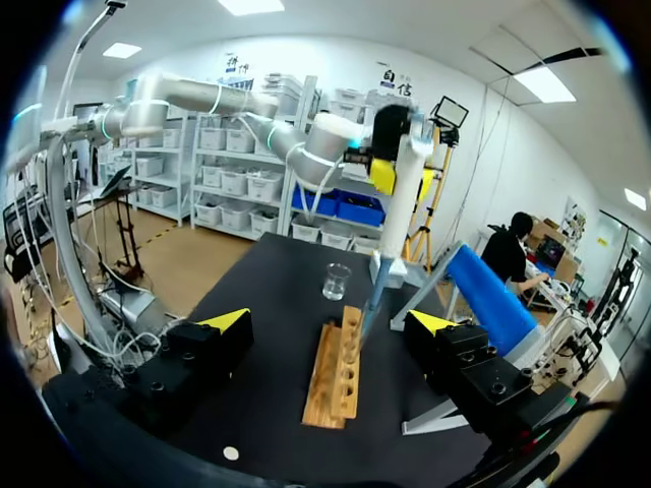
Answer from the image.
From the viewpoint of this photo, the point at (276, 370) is 33.6 centimeters away.
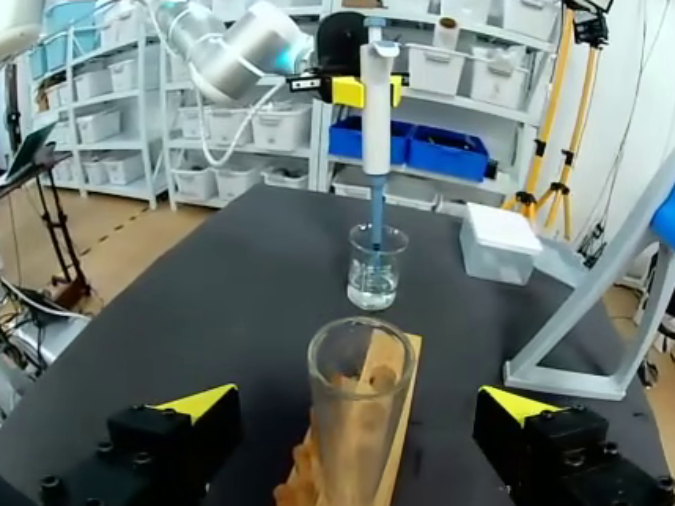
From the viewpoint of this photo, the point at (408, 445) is 23.5 centimeters away.
